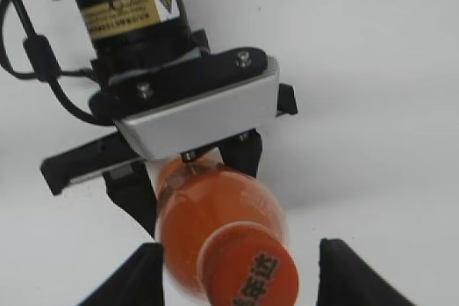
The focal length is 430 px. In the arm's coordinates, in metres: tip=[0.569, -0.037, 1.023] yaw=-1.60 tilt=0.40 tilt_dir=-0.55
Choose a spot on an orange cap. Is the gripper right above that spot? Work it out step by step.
Orange cap: at (249, 278)
Where the gripper would land: (244, 272)
Error right in the image ≈ 0.001 m
Error up in the image ≈ -0.001 m
Image right, in the arm's axes = (cos(yaw), sin(yaw)) = (cos(-1.60), sin(-1.60)) = (-0.029, -1.000)
Image up, in the arm's axes = (-sin(yaw), cos(yaw)) = (1.000, -0.029)
Move = error right · image right + error up · image up = 0.001 · (-0.029, -1.000) + (-0.001) · (1.000, -0.029) = (-0.001, -0.001) m
New position = tip + move = (0.569, -0.037) + (-0.001, -0.001) = (0.568, -0.038) m
Distance to move = √((-0.001)² + (-0.001)²) = 0.001 m
Lined up (within 0.02 m)? 0.001 < 0.02, so yes
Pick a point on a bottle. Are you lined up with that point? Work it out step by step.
Bottle: at (212, 200)
Where the gripper would land: (244, 272)
Error right in the image ≈ -0.001 m
Error up in the image ≈ 0.015 m
Image right, in the arm's axes = (cos(yaw), sin(yaw)) = (cos(-1.60), sin(-1.60)) = (-0.029, -1.000)
Image up, in the arm's axes = (-sin(yaw), cos(yaw)) = (1.000, -0.029)
Move = error right · image right + error up · image up = -0.001 · (-0.029, -1.000) + 0.015 · (1.000, -0.029) = (0.015, 0.001) m
New position = tip + move = (0.569, -0.037) + (0.015, 0.001) = (0.584, -0.036) m
Distance to move = √(0.015² + 0.001²) = 0.015 m
Lined up (within 0.02 m)? 0.015 < 0.02, so yes
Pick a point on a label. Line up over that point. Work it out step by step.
Label: at (147, 9)
Where the gripper would land: (244, 272)
Error right in the image ≈ -0.023 m
Error up in the image ≈ 0.101 m
Image right, in the arm's axes = (cos(yaw), sin(yaw)) = (cos(-1.60), sin(-1.60)) = (-0.029, -1.000)
Image up, in the arm's axes = (-sin(yaw), cos(yaw)) = (1.000, -0.029)
Move = error right · image right + error up · image up = -0.023 · (-0.029, -1.000) + 0.101 · (1.000, -0.029) = (0.102, 0.020) m
New position = tip + move = (0.569, -0.037) + (0.102, 0.020) = (0.671, -0.017) m
Distance to move = √(0.102² + 0.020²) = 0.104 m
Already lined up (within 0.02 m)? 0.104 ≥ 0.02, so no
